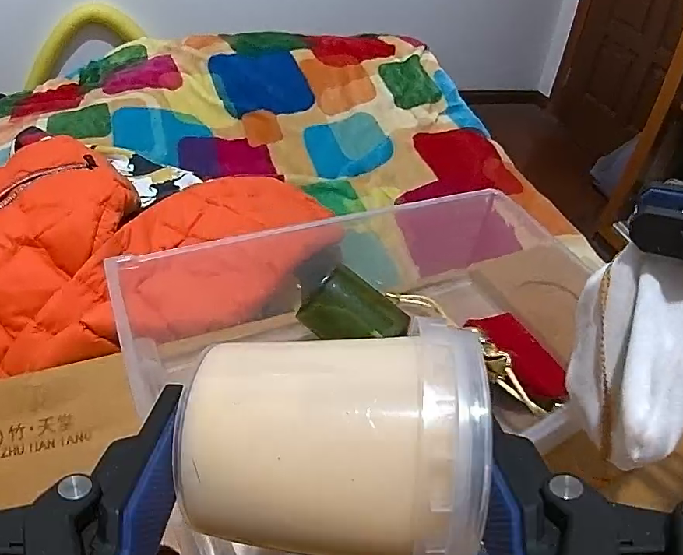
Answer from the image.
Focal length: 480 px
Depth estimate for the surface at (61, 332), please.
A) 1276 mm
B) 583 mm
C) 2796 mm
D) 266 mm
D)
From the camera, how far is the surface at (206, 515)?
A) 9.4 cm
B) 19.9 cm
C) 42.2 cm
A)
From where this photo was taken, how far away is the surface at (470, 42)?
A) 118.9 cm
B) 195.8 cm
B)
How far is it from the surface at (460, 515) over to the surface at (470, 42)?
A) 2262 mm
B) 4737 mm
A)
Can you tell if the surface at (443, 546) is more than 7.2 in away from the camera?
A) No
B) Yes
A)
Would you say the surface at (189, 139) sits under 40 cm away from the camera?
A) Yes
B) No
B)
